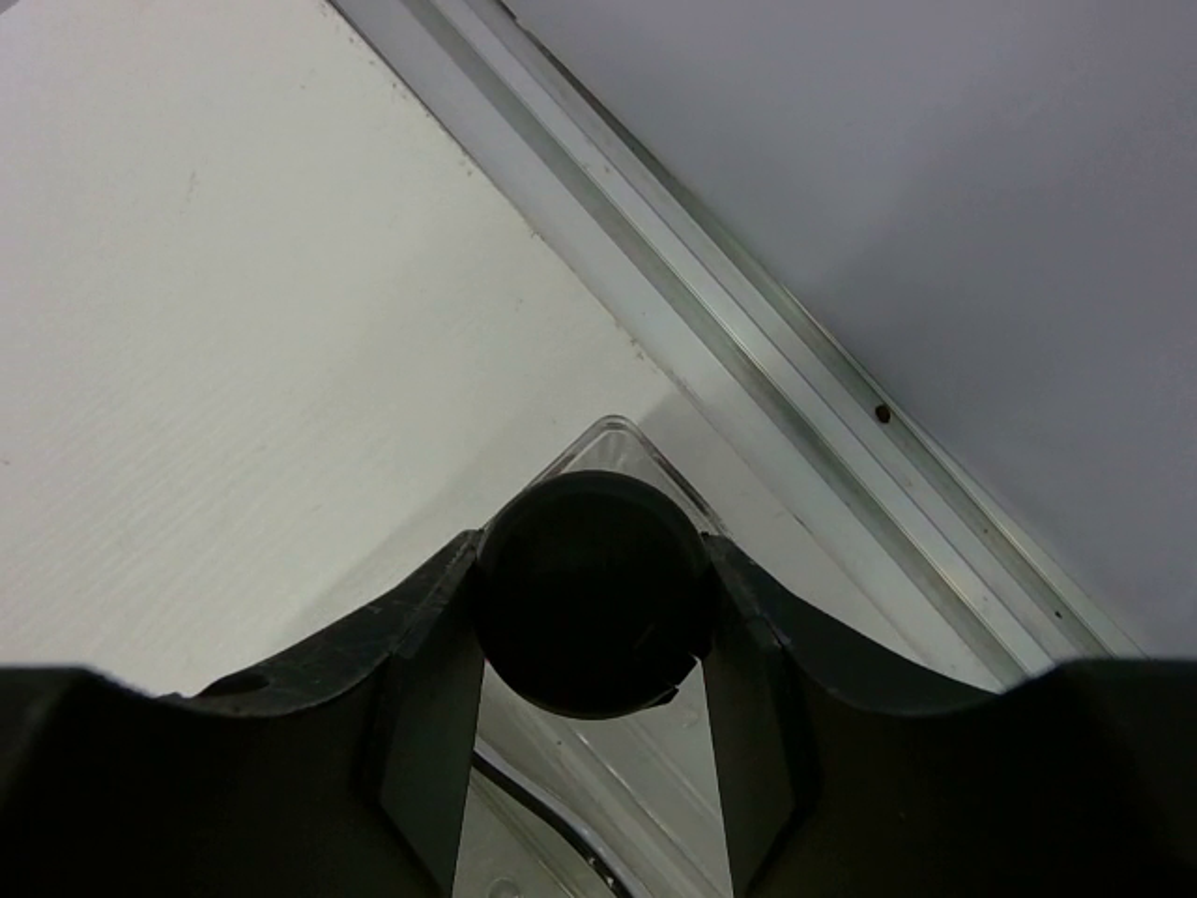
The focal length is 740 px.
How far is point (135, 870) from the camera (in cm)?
4.2
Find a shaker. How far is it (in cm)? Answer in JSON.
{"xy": [590, 595], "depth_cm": 12.4}
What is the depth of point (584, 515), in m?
0.128
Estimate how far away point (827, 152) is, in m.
0.214
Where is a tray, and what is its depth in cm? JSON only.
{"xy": [633, 442], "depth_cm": 24.5}
